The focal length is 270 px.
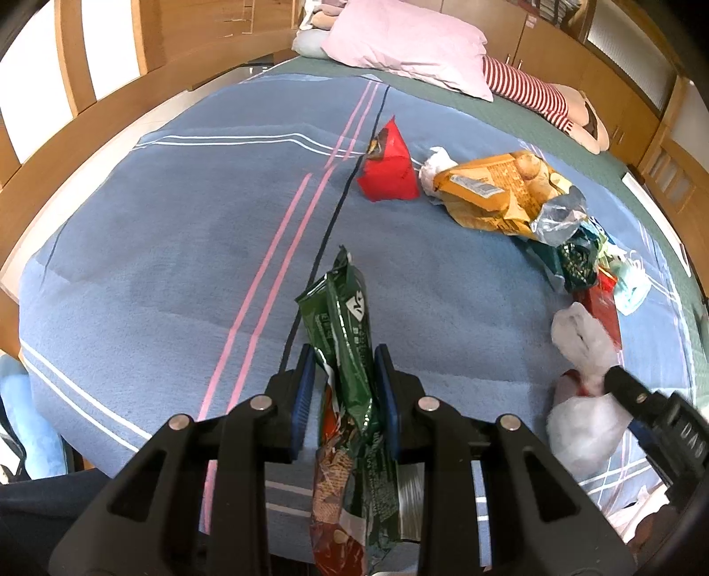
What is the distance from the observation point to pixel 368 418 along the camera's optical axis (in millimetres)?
88

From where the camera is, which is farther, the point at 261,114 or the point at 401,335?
the point at 261,114

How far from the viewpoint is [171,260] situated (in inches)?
6.77

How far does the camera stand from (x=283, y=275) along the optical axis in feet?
0.581

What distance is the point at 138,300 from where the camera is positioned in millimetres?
151

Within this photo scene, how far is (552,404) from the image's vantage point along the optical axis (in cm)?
13.9

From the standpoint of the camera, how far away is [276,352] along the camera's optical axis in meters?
0.149

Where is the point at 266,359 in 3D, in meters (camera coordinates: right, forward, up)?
(-0.043, 0.146, -0.042)

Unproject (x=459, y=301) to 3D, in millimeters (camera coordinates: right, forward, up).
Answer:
(83, 181, -11)

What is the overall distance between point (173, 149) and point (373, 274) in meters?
0.294

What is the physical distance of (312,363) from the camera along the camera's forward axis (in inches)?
4.04

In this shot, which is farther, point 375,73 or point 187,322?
point 375,73

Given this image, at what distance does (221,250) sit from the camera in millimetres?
182

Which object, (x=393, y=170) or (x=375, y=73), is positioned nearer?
(x=393, y=170)

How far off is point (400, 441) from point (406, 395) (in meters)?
0.019

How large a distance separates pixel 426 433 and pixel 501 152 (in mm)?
438

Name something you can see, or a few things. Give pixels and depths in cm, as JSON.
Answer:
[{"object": "wrapper", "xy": [350, 337], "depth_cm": 10.0}]

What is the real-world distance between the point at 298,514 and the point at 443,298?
0.164 m
